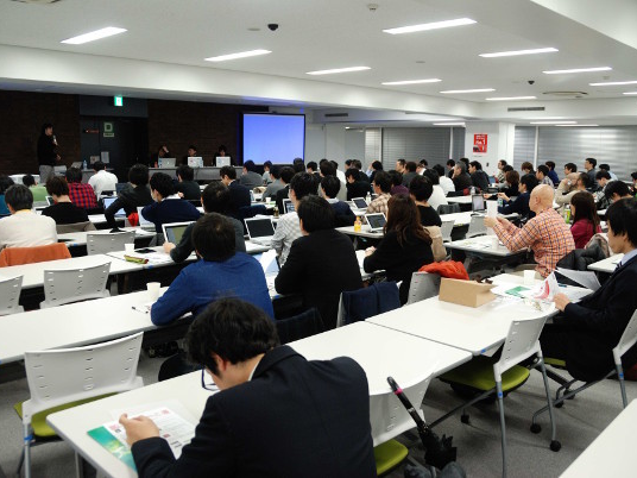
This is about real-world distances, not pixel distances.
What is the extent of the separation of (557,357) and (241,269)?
209 centimetres

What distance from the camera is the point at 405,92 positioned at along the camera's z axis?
1427 cm

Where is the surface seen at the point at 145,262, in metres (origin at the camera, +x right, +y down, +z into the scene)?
(-1.42, 0.19, 4.70)

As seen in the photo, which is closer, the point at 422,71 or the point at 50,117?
the point at 422,71

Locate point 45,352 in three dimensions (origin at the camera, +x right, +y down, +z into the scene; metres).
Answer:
(-1.13, 0.47, 2.37)

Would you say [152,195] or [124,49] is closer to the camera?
[152,195]

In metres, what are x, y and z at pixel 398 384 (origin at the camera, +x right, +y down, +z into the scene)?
(0.31, 0.57, 2.25)

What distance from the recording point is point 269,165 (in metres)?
12.4

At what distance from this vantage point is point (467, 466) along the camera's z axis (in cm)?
321

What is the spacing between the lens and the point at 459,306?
3603mm

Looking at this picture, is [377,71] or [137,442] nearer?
[137,442]

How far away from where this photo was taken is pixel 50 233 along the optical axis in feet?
15.7

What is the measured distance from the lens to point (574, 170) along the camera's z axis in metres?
12.1

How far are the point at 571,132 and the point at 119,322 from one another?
18453mm

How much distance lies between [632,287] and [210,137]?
1420 cm

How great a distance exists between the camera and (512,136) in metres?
18.1

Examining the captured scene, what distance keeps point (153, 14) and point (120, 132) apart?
359 inches

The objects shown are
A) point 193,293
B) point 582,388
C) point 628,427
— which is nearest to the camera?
point 628,427

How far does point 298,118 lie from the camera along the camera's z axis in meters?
17.5

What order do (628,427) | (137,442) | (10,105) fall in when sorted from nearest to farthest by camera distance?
1. (137,442)
2. (628,427)
3. (10,105)

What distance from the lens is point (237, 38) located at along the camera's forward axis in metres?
7.41

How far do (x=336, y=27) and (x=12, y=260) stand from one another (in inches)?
166

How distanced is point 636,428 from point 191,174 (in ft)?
22.0
